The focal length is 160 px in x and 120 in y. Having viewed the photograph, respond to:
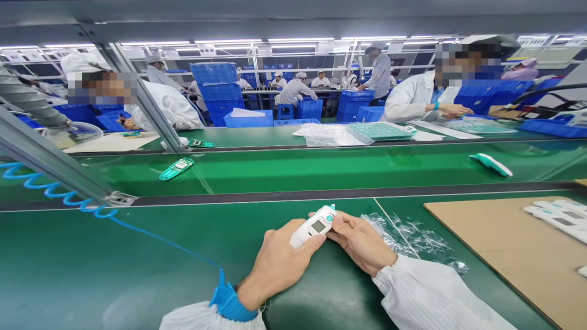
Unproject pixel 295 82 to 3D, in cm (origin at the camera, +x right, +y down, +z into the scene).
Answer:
(3.8, -189.1, 264.9)

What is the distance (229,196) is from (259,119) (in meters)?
1.36

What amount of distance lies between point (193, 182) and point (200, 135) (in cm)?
40.3

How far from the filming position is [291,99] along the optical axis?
2.90m

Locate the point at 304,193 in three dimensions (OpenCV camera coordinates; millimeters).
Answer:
(28, 99, 420)

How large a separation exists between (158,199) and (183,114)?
695mm

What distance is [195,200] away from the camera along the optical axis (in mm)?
398

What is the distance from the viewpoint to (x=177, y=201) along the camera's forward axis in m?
0.40

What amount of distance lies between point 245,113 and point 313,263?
203.0 centimetres

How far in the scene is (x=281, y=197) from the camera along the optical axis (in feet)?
1.34

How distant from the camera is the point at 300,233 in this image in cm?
25.8

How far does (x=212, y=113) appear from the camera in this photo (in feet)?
8.20

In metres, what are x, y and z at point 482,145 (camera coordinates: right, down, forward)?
(1.293, -0.181, 1.135)

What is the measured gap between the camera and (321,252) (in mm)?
290

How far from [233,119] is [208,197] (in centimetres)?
147.4

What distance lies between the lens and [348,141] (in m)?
0.73

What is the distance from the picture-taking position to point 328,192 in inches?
16.44
